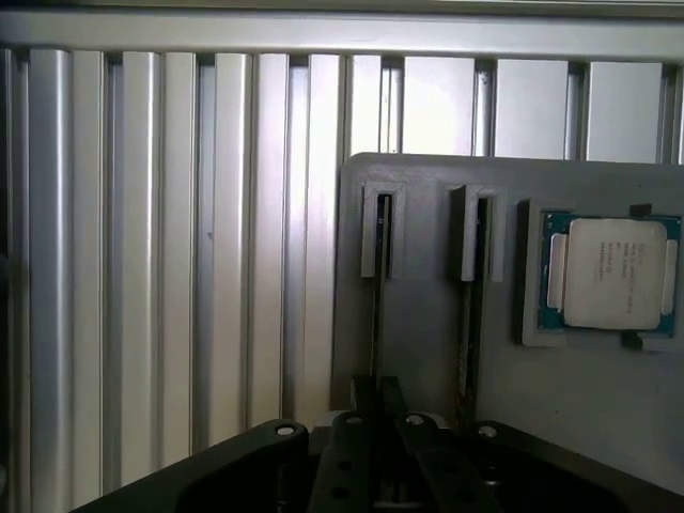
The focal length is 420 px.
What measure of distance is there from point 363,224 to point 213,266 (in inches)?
2.91

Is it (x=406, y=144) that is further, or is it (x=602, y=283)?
(x=406, y=144)

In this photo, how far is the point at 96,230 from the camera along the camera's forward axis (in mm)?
186

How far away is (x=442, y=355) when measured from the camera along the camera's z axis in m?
0.173

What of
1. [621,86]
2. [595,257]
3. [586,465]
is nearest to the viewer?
[586,465]

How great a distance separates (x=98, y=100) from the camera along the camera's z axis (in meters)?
0.184

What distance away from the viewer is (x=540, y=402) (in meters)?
0.173

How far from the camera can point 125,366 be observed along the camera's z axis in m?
0.187

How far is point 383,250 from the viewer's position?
0.510ft

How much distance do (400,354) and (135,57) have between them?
0.172m

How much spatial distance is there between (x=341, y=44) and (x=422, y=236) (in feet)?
0.295

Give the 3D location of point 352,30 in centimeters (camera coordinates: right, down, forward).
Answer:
(0.5, -10.0, 18.0)

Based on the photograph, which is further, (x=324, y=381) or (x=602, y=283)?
(x=324, y=381)

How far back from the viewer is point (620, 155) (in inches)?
7.02

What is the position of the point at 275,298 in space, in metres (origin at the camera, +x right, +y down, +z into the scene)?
(-0.029, 0.016, 0.186)

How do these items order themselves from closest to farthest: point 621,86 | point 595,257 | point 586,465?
point 586,465
point 595,257
point 621,86

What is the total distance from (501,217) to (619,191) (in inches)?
2.46

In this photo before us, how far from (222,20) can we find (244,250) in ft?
0.330

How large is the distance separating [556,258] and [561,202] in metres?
0.023

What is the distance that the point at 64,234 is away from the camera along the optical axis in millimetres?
186

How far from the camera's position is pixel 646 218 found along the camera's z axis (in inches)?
6.35

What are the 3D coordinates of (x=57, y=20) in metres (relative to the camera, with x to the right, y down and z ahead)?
(-0.124, -0.105, 0.182)

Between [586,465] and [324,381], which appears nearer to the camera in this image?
[586,465]
